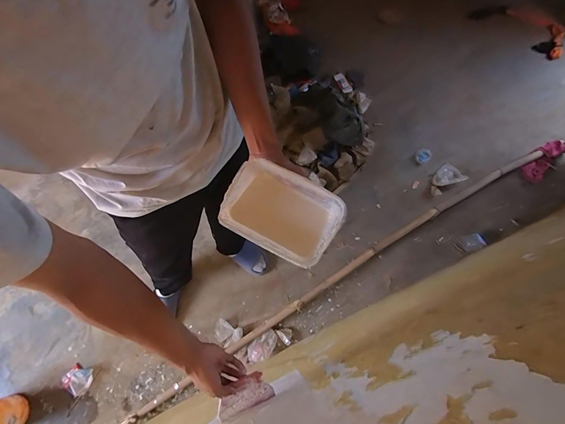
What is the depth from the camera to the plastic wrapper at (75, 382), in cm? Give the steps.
Edges: (92, 368), (69, 392)
Actual size parallel to the image plane ≈ 13.5 cm
Apparent size = sqrt((92 - 69)^2 + (392 - 368)^2) = 33 px
Focal length ≈ 290 px
Distance = focal length * actual size / apparent size = 290 * 13.5 / 33 = 118.6 cm
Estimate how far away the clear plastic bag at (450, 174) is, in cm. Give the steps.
Edges: (432, 177), (469, 177)
Actual size parallel to the image plane ≈ 19.2 cm
Apparent size = 469 - 432 = 37 px
Distance = focal length * actual size / apparent size = 290 * 19.2 / 37 = 150.5 cm
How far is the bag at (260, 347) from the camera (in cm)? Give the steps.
Edges: (247, 358), (277, 338)
Actual size parallel to the image plane ≈ 15.5 cm
Apparent size = sqrt((277 - 247)^2 + (358 - 338)^2) = 36 px
Distance = focal length * actual size / apparent size = 290 * 15.5 / 36 = 124.9 cm
